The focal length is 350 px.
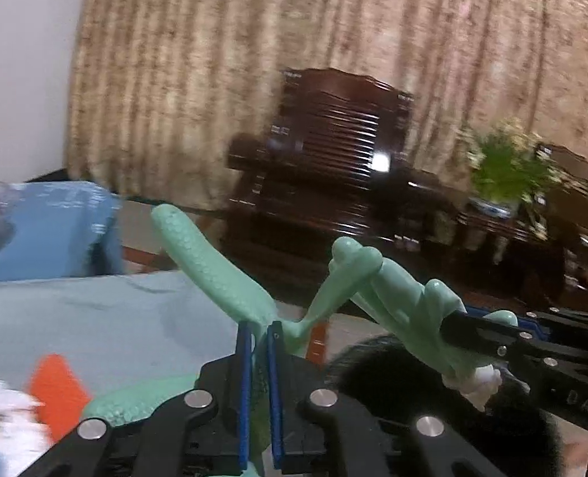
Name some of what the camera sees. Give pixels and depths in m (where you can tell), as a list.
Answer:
- orange mat [57, 382]: 0.236 m
- table [34, 321]: 0.338 m
- green rubber glove [213, 265]

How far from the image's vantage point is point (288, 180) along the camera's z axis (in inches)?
69.45

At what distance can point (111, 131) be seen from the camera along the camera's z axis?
199.8cm

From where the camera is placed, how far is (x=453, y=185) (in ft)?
6.087

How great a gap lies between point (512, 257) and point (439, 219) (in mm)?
546

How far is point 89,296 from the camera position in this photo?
1.312 feet

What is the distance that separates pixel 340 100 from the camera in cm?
171.0

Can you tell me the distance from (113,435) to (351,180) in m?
1.742

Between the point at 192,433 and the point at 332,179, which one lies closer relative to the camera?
the point at 192,433

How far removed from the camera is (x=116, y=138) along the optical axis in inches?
79.39

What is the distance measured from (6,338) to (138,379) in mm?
190

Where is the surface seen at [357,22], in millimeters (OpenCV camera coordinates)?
(387, -1206, 1622)

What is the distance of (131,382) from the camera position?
0.313m

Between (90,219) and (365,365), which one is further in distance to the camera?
(90,219)

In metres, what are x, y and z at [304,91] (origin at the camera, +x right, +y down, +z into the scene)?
(0.069, -0.776, 1.702)

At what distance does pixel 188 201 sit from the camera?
2165 millimetres

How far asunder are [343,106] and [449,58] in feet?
2.372

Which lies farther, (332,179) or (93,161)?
(93,161)
